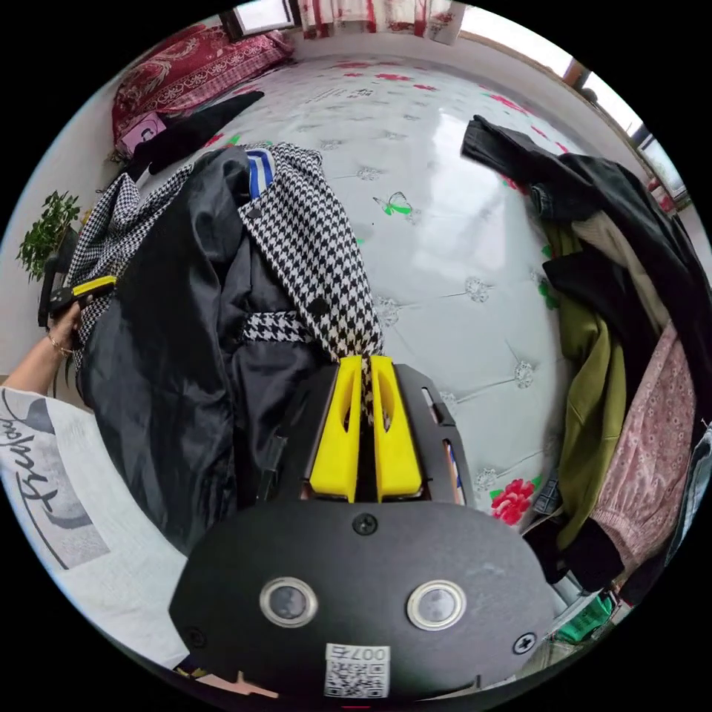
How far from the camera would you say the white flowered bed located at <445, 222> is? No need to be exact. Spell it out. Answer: Twenty-two centimetres.
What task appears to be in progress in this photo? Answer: Handling or folding clothes on a bed.
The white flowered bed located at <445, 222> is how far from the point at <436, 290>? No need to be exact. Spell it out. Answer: Ten centimetres.
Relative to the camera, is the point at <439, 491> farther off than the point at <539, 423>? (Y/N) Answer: N.
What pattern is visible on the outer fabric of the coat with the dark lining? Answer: A black and white houndstooth pattern.
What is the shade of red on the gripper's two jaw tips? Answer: The jaw tips are yellow, not red.
